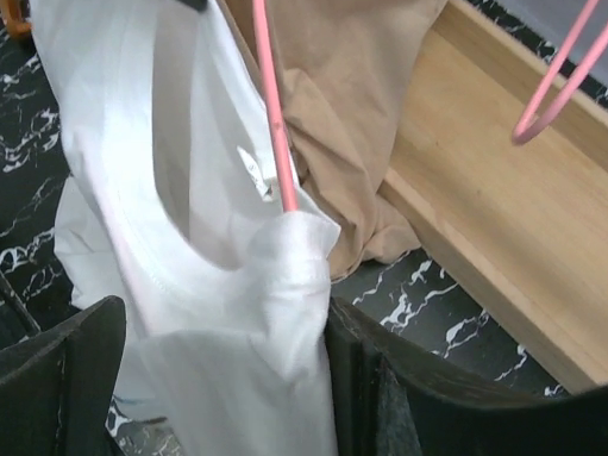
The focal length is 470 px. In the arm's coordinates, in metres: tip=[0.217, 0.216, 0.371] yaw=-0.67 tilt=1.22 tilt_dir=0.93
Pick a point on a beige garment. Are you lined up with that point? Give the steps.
Beige garment: at (349, 20)
Where the gripper would land, going straight down: (226, 316)
Error right in the picture ≈ 0.096 m
Error up in the picture ≈ 0.304 m
Picture right, in the arm's axes = (cos(yaw), sin(yaw)) = (cos(-0.67), sin(-0.67)) = (0.784, -0.621)
Picture up, in the arm's axes = (-sin(yaw), cos(yaw)) = (0.621, 0.784)
Move = error right × picture right + error up × picture up = 0.096 × (0.784, -0.621) + 0.304 × (0.621, 0.784) = (0.264, 0.179) m
Target = tip + move = (0.217, 0.216) + (0.264, 0.179) = (0.481, 0.395) m
Length of the move = √(0.264² + 0.179²) = 0.319 m
Lined up (within 0.02 m)? 0.319 ≥ 0.02, so no
